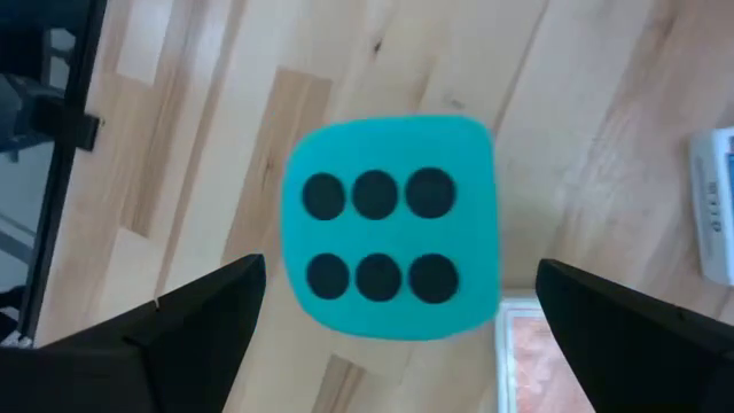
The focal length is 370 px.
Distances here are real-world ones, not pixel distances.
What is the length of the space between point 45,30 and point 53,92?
0.141ft

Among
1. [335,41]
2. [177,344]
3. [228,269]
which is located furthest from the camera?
[335,41]

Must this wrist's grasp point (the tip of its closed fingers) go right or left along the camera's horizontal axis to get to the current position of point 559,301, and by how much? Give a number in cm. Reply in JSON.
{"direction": "right", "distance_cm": 3.9}

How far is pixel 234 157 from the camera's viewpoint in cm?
23.4

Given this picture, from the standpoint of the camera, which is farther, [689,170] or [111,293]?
[111,293]

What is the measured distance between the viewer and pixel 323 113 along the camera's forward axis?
0.216 meters

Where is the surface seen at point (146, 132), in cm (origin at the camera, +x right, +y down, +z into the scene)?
(-15.0, -5.2, 25.1)

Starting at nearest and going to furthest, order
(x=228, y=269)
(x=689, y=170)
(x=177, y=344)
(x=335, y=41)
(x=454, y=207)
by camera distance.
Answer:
(x=177, y=344)
(x=228, y=269)
(x=454, y=207)
(x=689, y=170)
(x=335, y=41)

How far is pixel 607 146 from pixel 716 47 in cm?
5.9

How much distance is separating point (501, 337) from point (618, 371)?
0.109 metres

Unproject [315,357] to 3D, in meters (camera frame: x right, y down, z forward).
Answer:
(-0.031, 0.091, 0.226)

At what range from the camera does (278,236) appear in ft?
0.750

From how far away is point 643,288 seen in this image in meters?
0.177

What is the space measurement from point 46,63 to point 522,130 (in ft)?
1.078

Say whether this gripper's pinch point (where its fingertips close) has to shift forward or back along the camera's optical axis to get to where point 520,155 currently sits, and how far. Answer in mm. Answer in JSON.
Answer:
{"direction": "forward", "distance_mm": 80}

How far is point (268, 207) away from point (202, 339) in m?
0.159

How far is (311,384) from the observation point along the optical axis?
228 mm

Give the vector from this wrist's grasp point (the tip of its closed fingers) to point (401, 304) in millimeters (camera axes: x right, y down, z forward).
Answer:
(1, 13, 13)

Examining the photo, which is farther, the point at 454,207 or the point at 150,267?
the point at 150,267

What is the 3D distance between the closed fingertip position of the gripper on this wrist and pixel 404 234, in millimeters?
14

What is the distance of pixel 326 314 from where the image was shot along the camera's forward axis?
0.128 meters

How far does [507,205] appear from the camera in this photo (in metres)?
0.192

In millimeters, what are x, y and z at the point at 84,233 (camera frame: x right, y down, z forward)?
(-208, 18, 271)

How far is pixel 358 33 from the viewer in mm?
208

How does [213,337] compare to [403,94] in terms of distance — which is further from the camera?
[403,94]

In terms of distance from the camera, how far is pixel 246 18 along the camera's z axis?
226 mm

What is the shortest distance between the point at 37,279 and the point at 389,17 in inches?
12.72
